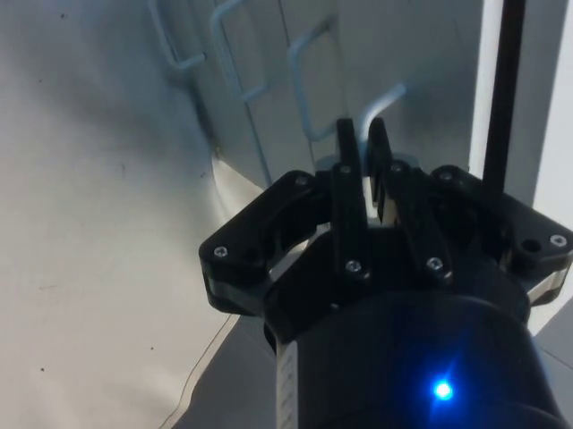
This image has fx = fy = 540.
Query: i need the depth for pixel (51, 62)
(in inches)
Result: 16.5
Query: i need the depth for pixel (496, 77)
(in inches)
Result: 8.5
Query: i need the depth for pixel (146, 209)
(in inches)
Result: 21.4
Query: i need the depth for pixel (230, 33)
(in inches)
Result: 14.9
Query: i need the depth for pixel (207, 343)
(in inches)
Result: 27.9
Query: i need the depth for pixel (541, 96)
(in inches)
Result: 8.3
